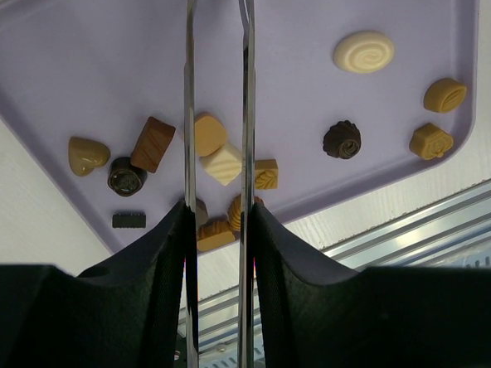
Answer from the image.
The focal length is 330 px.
Operator: How distant is the lilac tray @ column 291, row 95 from the gripper fingertips? I need it in centimeters. Number only.
Robot: 11.9
